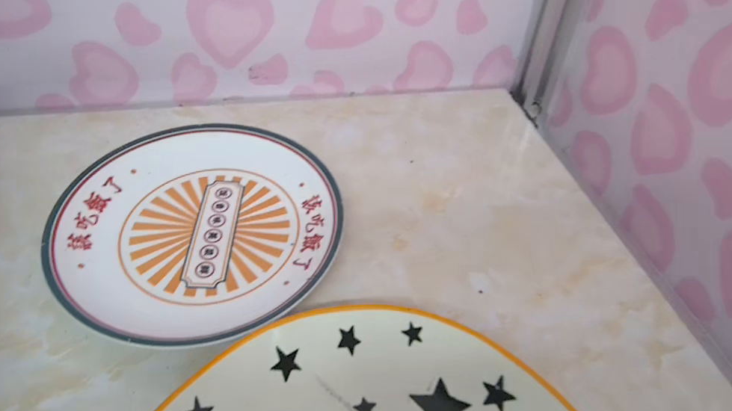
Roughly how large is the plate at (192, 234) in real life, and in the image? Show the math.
True size ≈ 17.4 cm
Edge pixels: (42, 262), (341, 209)
Apparent size = √((341 − 42)² + (262 − 209)²) = 304 px
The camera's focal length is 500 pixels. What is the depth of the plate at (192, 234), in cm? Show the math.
Distance from the camera = focal length × true size ÷ apparent size = 500 × 17.4 ÷ 304 = 28.6 cm
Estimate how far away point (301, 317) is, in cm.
25.6
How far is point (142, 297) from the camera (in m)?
0.279
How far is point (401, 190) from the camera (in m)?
0.366
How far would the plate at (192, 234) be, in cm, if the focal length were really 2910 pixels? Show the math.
Distance from the camera = focal length × true size ÷ apparent size = 2910 × 17.4 ÷ 304 = 166.6 cm
